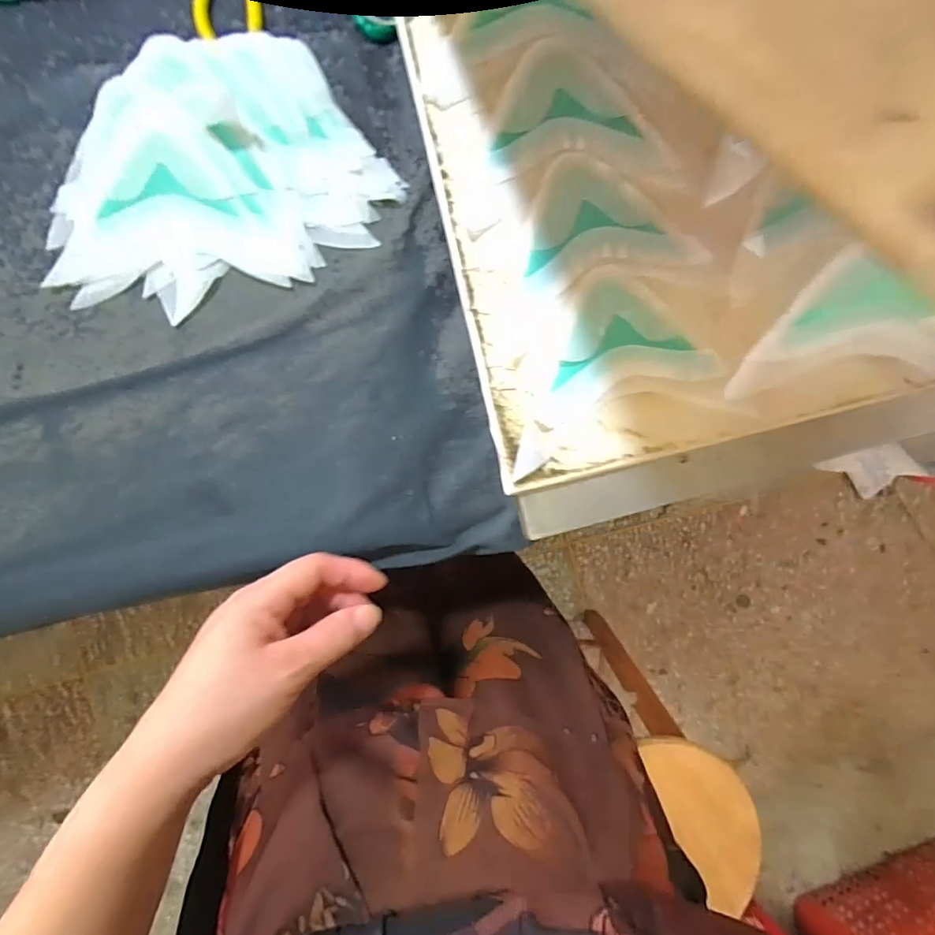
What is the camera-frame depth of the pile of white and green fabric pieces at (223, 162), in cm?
41.7
